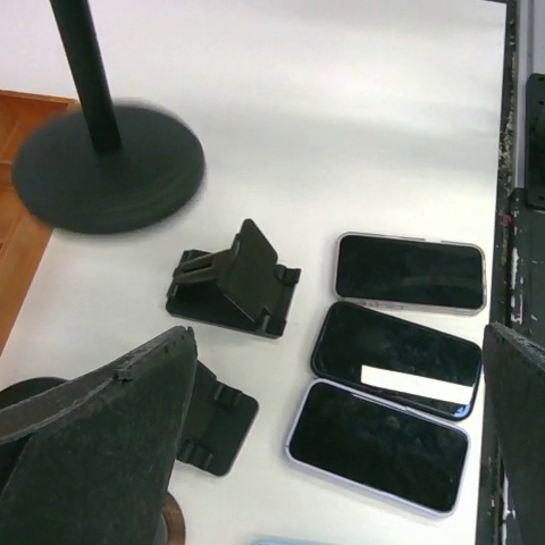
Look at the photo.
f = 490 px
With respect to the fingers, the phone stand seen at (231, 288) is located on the left.
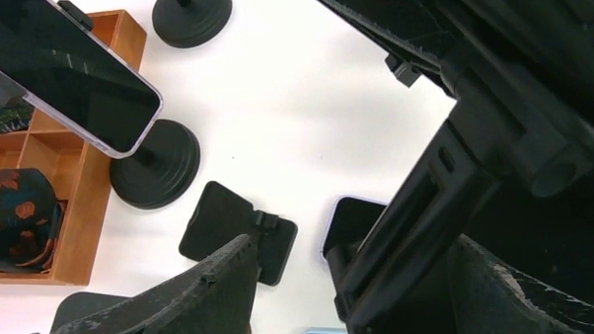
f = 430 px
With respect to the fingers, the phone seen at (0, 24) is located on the left.
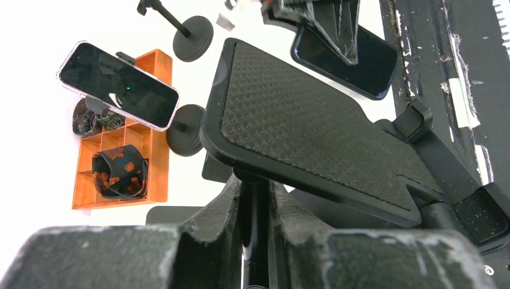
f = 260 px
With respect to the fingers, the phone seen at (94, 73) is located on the left.
